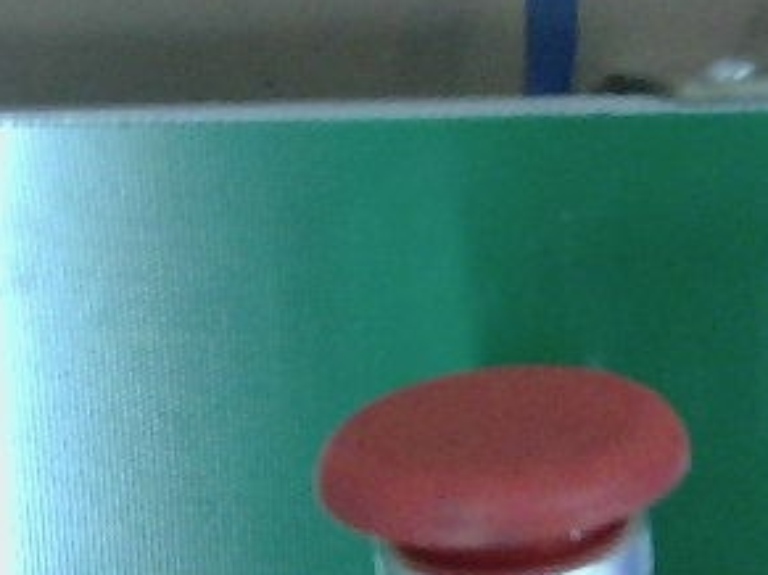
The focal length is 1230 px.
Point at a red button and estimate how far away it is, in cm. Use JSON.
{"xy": [502, 470], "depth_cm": 13.3}
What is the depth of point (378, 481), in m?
0.14
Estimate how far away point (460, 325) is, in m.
0.18
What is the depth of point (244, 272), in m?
0.18
